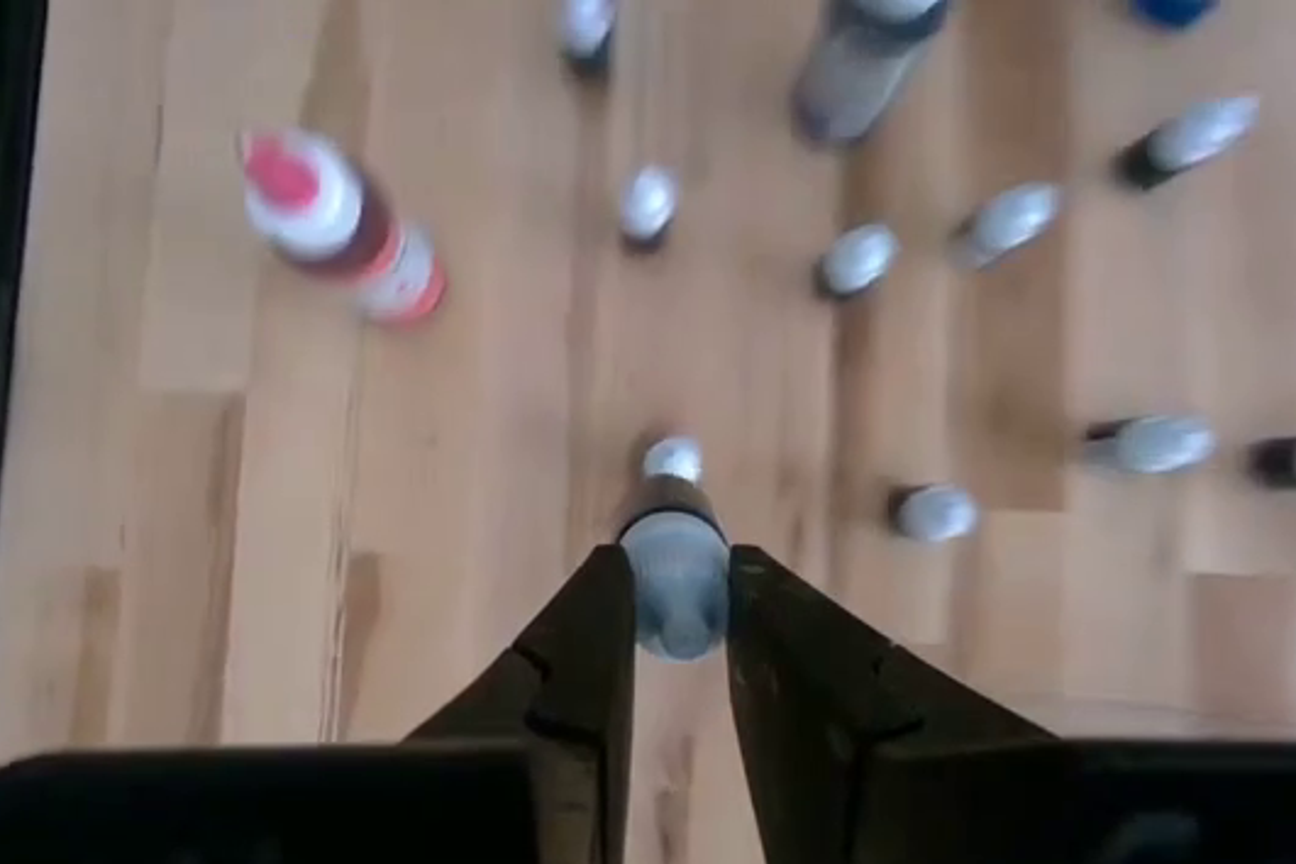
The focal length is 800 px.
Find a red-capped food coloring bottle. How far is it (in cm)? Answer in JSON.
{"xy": [320, 216], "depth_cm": 21.0}
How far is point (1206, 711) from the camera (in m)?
0.283
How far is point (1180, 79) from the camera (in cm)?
29.7
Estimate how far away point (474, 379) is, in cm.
30.1
